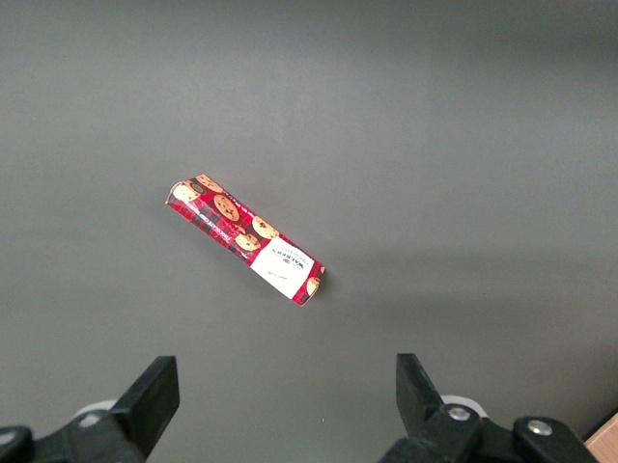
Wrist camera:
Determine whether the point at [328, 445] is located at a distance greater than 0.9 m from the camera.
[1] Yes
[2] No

2

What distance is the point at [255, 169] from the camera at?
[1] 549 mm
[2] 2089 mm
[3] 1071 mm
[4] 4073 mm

1

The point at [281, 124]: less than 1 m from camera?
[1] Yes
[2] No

1

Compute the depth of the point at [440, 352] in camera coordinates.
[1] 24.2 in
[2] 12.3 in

1

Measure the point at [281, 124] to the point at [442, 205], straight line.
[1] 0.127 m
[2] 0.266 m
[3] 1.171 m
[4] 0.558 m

2

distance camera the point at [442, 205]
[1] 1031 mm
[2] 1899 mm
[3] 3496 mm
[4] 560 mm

4

